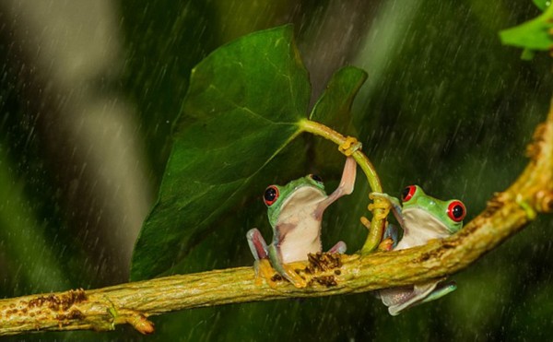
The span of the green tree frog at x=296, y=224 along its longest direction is 3 inches.
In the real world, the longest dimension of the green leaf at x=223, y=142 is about 5 inches.
